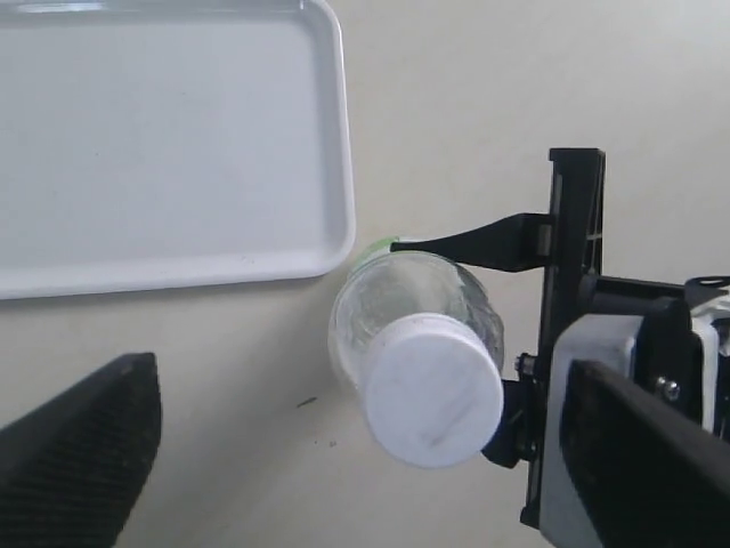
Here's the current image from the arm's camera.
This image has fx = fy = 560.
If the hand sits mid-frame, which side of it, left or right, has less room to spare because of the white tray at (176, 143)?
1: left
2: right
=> 1
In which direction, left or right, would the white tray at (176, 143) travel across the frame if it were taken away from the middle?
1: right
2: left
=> 2
